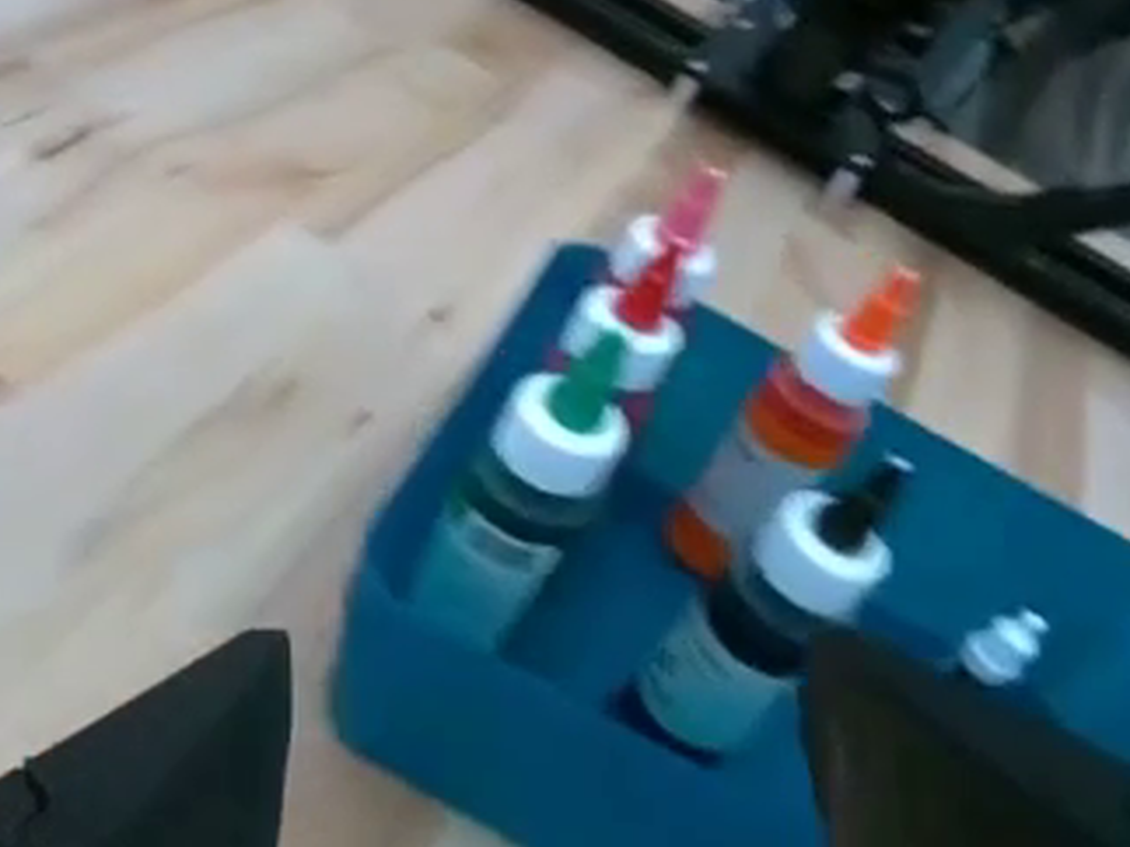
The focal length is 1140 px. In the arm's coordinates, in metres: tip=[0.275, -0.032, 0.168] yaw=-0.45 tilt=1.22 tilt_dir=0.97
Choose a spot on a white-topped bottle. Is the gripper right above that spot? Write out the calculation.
White-topped bottle: at (533, 488)
Where the gripper would land: below the picture
Offset right in the picture ≈ 0.044 m
Offset up in the picture ≈ 0.132 m
Picture right, in the arm's axes = (cos(yaw), sin(yaw)) = (cos(-0.45), sin(-0.45)) = (0.900, -0.435)
Picture up, in the arm's axes = (-sin(yaw), cos(yaw)) = (0.435, 0.900)
Move = offset right · picture right + offset up · picture up = 0.044 · (0.900, -0.435) + 0.132 · (0.435, 0.900) = (0.097, 0.100) m
New position = tip + move = (0.275, -0.032) + (0.097, 0.100) = (0.372, 0.068) m
Distance to move = √(0.097² + 0.100²) = 0.139 m
Lined up (within 0.02 m)? 0.139 ≥ 0.02, so no
